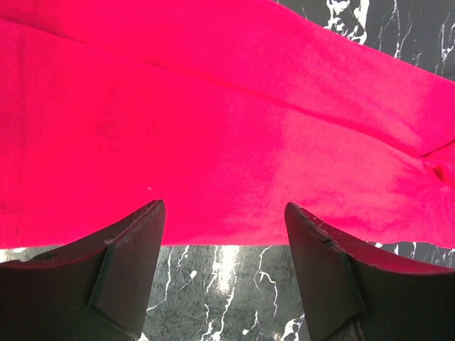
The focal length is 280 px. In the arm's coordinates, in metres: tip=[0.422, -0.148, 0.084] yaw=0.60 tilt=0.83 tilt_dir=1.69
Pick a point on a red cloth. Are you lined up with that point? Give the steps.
Red cloth: at (229, 110)
Going straight down, the gripper lands at: (185, 186)
Gap right in the image ≈ 0.035 m
Gap up in the image ≈ 0.057 m
Image right, in the arm's axes = (cos(yaw), sin(yaw)) = (cos(0.60), sin(0.60)) = (0.825, 0.565)
Image up, in the arm's axes = (-sin(yaw), cos(yaw)) = (-0.565, 0.825)
Move = gap right · image right + gap up · image up = 0.035 · (0.825, 0.565) + 0.057 · (-0.565, 0.825) = (-0.003, 0.067) m
Goal = tip + move = (0.422, -0.148) + (-0.003, 0.067) = (0.419, -0.081) m
Length of the move = √((-0.003)² + 0.067²) = 0.067 m
Lined up (within 0.02 m)? 0.067 ≥ 0.02, so no
